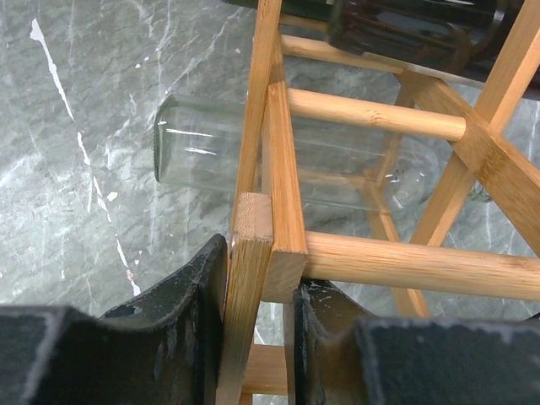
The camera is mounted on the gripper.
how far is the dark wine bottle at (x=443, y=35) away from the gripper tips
6.5in
